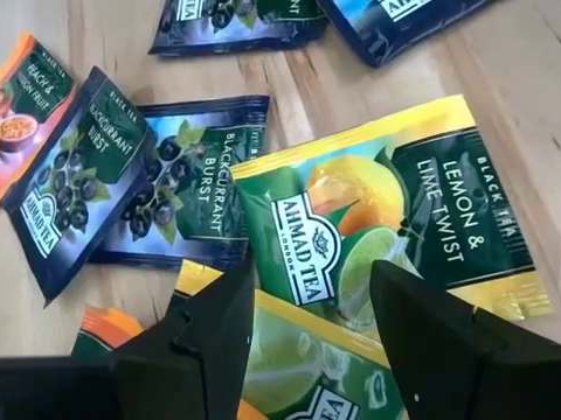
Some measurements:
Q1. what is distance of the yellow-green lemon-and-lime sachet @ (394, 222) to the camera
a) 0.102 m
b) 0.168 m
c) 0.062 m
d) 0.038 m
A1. a)

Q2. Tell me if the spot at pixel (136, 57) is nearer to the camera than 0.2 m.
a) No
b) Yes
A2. b)

